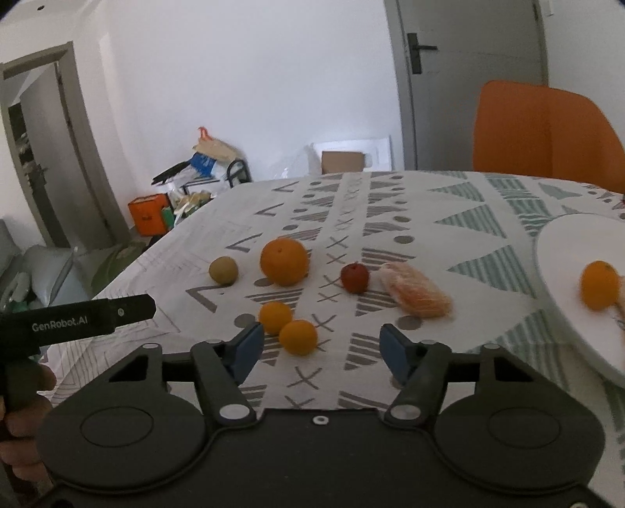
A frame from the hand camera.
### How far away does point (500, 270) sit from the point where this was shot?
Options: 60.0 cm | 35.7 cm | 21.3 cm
21.3 cm

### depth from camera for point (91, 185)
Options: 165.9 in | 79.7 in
79.7 in

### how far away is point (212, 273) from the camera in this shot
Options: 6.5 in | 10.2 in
10.2 in

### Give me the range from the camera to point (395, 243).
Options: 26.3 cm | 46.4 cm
26.3 cm

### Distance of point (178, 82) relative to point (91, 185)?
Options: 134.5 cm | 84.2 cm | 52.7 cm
134.5 cm

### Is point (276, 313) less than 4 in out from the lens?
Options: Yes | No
No

